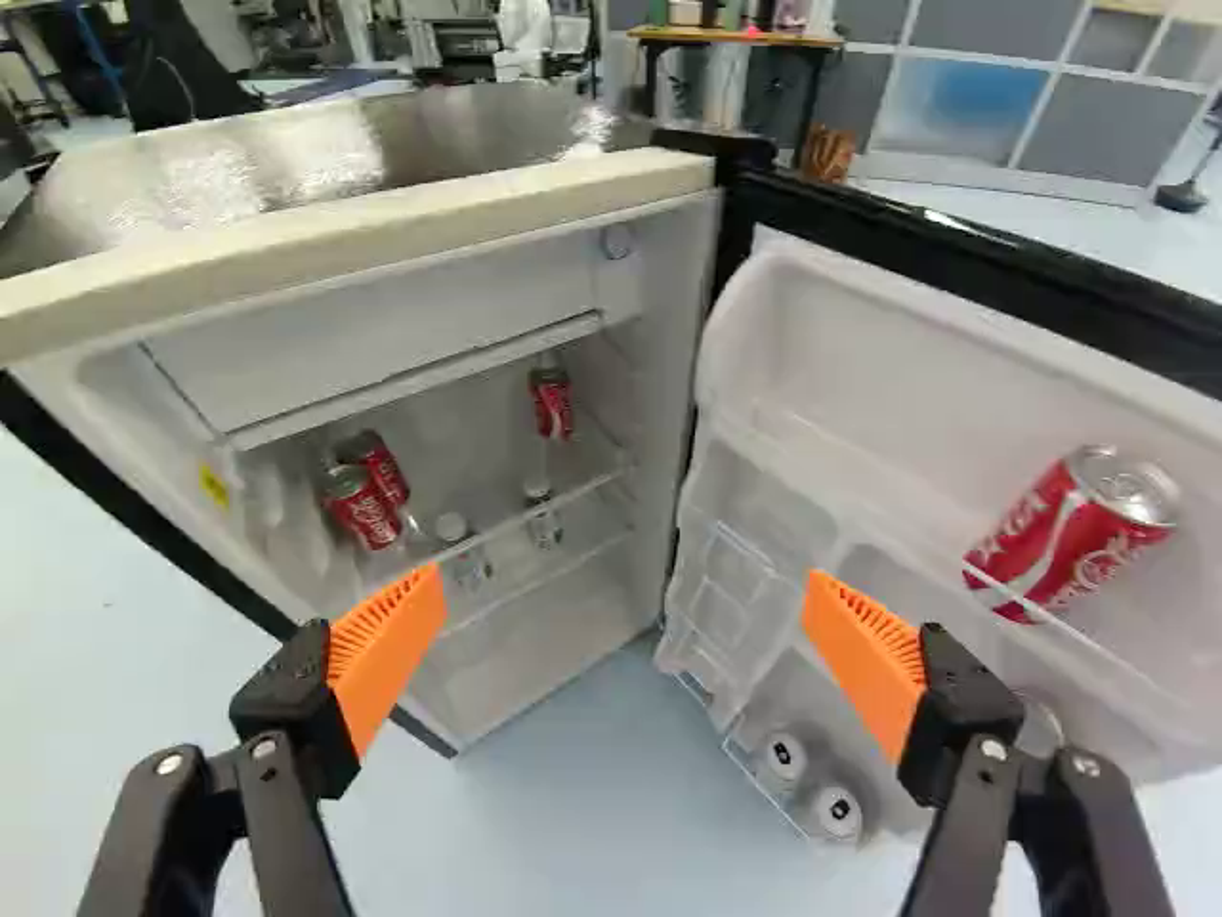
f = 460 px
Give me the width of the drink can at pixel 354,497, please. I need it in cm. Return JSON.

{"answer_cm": 5.9}

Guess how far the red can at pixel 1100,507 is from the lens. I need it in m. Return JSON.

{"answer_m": 0.215}

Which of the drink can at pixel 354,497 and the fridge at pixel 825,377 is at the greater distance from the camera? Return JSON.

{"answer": "drink can"}

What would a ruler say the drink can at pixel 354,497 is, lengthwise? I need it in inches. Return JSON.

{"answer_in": 4.4}

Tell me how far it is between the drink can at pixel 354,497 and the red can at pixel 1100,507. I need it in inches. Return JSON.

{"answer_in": 23.9}

